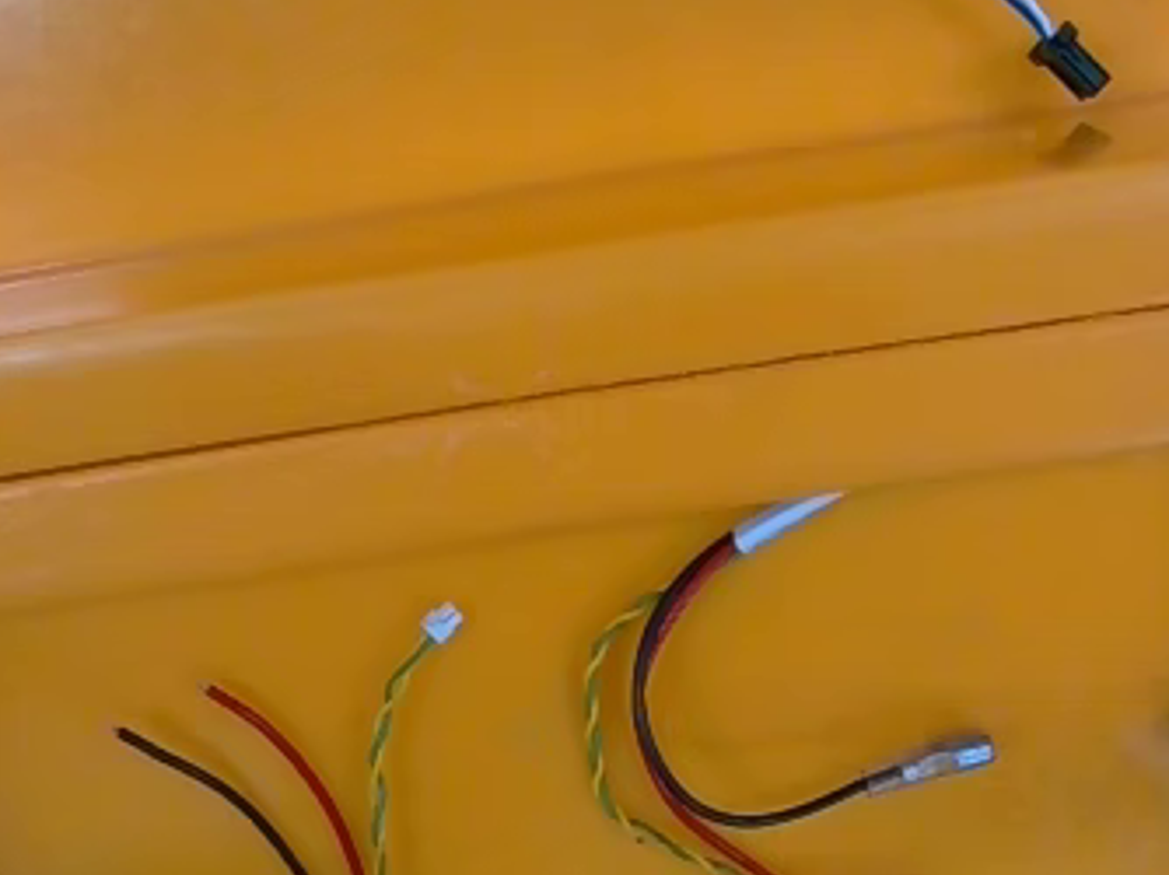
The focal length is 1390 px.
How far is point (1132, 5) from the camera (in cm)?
19.4
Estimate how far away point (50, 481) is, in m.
0.153
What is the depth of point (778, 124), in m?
0.200
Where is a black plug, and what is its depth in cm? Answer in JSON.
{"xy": [1062, 54], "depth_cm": 18.7}
